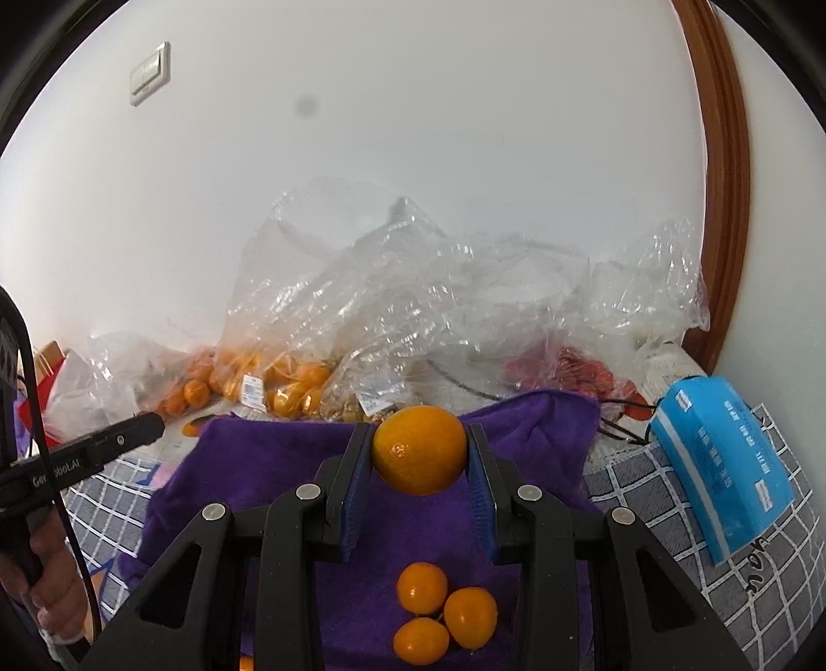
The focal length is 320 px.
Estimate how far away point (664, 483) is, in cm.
18.4
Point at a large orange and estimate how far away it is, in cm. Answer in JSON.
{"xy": [419, 446], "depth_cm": 10.0}
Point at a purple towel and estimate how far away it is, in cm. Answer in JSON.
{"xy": [242, 464], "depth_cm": 26.6}
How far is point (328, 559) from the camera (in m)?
0.063
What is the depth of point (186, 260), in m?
0.356
